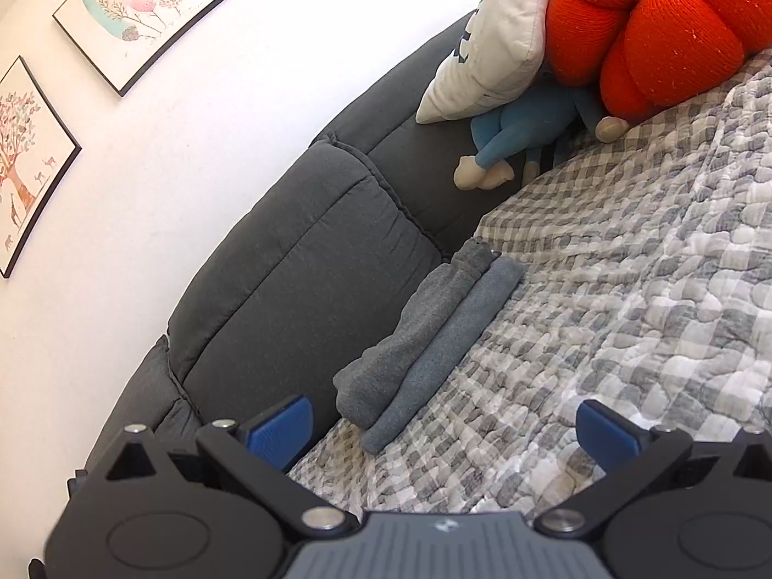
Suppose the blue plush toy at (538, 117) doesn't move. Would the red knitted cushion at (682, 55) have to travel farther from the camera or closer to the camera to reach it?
farther

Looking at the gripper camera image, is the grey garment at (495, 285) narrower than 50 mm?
yes

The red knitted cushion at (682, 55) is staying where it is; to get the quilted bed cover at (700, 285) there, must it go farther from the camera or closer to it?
farther

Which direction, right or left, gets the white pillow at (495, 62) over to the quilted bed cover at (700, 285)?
right

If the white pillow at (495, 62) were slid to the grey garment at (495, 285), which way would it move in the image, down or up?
down

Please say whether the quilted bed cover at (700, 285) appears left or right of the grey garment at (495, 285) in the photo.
right

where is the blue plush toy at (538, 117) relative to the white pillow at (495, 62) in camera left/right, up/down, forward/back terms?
right: 79 mm, then down: 24 mm, then forward: 113 mm

